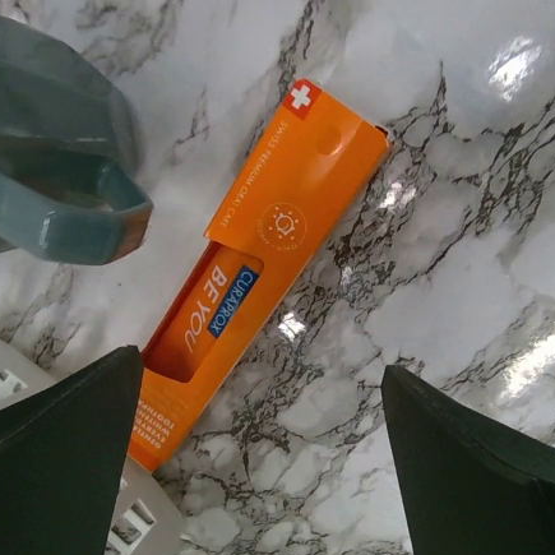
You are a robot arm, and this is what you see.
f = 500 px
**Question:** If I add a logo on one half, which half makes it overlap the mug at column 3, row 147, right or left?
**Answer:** left

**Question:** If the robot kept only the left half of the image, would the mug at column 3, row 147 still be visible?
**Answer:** yes

